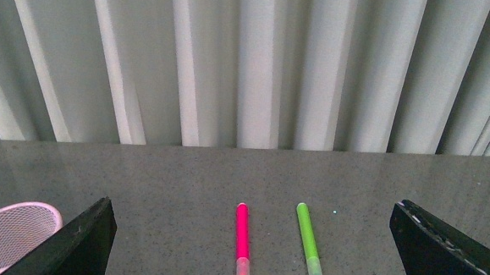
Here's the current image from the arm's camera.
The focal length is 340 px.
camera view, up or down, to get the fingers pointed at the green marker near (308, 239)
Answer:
Down
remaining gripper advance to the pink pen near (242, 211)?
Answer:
28.2 centimetres
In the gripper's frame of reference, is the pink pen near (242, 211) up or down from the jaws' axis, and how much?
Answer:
Down: 26.5 centimetres
